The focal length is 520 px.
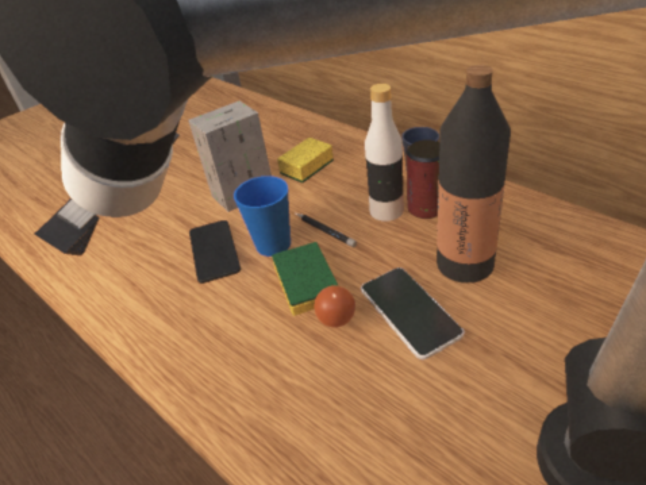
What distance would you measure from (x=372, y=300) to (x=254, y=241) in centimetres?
22.0

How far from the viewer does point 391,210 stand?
34.35 inches

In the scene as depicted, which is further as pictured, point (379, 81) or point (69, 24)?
point (379, 81)

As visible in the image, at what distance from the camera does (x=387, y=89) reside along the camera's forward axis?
2.467 ft

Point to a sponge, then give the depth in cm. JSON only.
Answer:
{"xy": [303, 276], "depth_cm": 77.3}

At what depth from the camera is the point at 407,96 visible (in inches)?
53.49

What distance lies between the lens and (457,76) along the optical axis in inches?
47.76

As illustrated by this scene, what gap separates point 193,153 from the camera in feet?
3.729

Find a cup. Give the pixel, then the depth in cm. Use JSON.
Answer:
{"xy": [265, 219], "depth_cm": 79.2}

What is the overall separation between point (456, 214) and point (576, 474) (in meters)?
0.329

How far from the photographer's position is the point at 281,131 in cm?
116.8

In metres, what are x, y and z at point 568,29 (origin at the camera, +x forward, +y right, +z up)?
(0.972, 0.483, 0.421)

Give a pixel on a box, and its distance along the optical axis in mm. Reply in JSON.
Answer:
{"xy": [230, 149], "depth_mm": 894}

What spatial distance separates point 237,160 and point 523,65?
25.65 inches

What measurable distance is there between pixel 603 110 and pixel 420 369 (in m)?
0.716

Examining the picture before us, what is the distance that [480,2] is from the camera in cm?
21.4

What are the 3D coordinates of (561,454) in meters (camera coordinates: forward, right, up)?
(0.519, 0.243, -0.216)

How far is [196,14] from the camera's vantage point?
0.757 ft

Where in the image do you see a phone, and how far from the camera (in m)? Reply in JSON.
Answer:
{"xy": [214, 251], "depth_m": 0.868}
